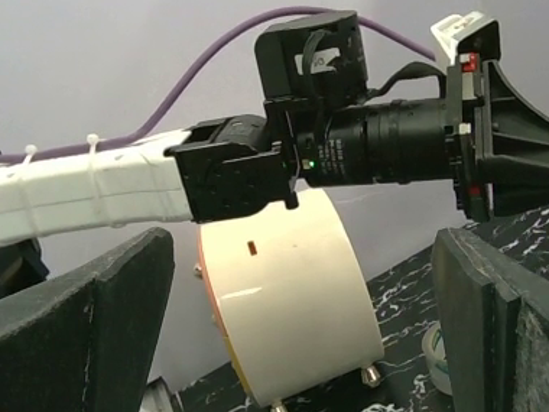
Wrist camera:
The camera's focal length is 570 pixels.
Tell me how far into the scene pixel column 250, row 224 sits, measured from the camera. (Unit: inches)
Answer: Approximately 27.3in.
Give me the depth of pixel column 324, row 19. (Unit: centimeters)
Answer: It's roughly 35.4cm from the lens.
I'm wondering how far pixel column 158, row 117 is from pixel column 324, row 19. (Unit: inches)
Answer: I'd say 18.5in.
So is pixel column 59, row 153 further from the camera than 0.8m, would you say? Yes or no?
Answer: No.
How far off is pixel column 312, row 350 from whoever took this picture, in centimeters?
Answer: That's 66.0cm.
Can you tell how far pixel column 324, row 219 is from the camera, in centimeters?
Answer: Pixel column 324, row 219 sits about 66.9cm away.
